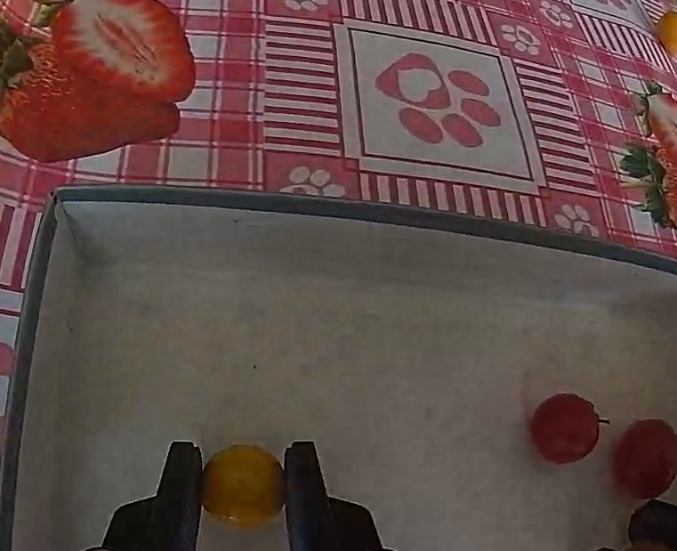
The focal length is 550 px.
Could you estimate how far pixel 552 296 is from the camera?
0.160 meters

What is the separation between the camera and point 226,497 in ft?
0.360

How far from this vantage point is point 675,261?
146 millimetres

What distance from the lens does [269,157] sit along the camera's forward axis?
16.6 centimetres

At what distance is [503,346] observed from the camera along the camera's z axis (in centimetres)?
15.6

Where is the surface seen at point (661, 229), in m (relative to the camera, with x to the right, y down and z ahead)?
(0.135, -0.021, 0.199)

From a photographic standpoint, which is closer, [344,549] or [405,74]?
[344,549]

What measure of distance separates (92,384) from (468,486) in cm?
10.2

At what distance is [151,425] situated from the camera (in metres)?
0.123

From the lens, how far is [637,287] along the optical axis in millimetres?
156

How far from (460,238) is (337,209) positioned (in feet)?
0.105

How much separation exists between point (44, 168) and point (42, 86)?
30 mm

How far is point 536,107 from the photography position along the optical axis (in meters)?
0.205

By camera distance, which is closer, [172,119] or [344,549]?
[344,549]

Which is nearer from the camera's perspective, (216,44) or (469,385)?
(469,385)

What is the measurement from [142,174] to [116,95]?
0.032 meters

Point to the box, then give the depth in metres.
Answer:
[417, 334], 0.151 metres

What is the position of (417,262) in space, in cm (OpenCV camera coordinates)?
(2.1, -0.4, 14.2)
